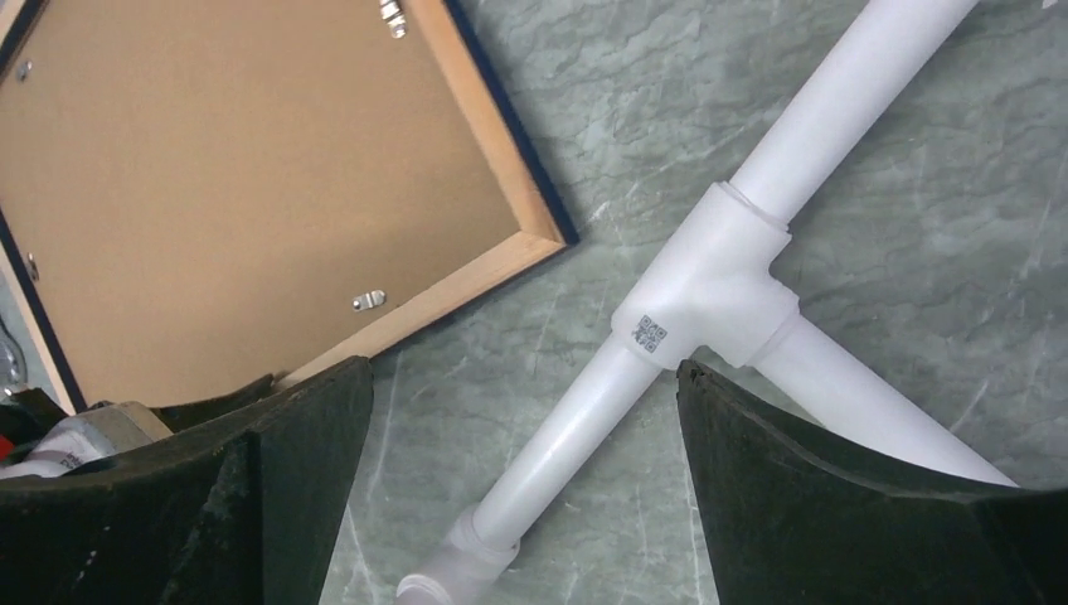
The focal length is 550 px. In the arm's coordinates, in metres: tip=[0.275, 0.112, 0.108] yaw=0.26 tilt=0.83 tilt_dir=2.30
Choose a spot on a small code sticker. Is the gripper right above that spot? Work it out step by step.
Small code sticker: at (650, 334)
Going straight down, the gripper lands at: (610, 324)
Error right in the picture: about 0.017 m
Error up in the picture: about -0.001 m
Picture right, in the arm's axes = (cos(yaw), sin(yaw)) = (cos(0.26), sin(0.26)) = (0.966, 0.257)
Picture up, in the arm's axes = (-sin(yaw), cos(yaw)) = (-0.257, 0.966)
Move = error right * picture right + error up * picture up = 0.017 * (0.966, 0.257) + (-0.001) * (-0.257, 0.966) = (0.017, 0.003) m
Goal = tip + move = (0.275, 0.112) + (0.017, 0.003) = (0.292, 0.115) m
Distance to move = sqrt(0.017^2 + 0.003^2) = 0.017 m
Lined up (within 0.02 m)? 0.017 < 0.02, so yes
